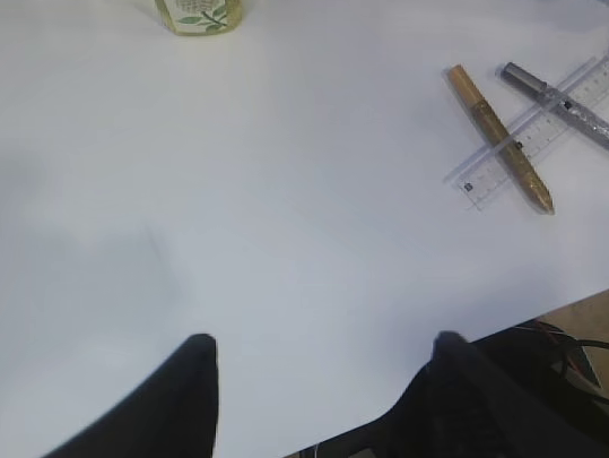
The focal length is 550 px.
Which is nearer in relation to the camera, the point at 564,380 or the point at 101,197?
the point at 101,197

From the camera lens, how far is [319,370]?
381 mm

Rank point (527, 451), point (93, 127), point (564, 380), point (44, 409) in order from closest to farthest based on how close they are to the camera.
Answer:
point (527, 451), point (44, 409), point (93, 127), point (564, 380)

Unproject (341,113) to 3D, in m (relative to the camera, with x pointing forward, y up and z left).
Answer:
(0.412, 0.086, -0.028)

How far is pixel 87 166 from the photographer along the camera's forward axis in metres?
0.40

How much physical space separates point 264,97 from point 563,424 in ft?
1.17

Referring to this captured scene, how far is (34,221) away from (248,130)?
0.522 feet

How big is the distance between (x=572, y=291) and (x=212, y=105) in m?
0.29

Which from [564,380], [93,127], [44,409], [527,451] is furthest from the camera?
[564,380]

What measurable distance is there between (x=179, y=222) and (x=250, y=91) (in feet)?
0.36

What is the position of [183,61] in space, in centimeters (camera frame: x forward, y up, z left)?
(41.1, 12.3, 8.9)

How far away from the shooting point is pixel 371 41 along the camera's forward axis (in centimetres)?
42.2

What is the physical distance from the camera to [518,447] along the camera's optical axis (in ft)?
0.25

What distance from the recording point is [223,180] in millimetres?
399

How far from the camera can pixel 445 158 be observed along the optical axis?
1.347ft

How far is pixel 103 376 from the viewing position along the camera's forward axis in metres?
0.37

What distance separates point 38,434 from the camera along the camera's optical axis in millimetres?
366

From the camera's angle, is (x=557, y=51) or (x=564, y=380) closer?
(x=557, y=51)

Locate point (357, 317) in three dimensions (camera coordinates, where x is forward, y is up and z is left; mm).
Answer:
(388, -62, -37)

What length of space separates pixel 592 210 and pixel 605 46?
13.2 centimetres

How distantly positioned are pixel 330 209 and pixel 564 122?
0.624 ft

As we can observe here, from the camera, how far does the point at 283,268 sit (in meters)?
0.39

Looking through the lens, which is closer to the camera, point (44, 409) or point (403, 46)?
point (44, 409)
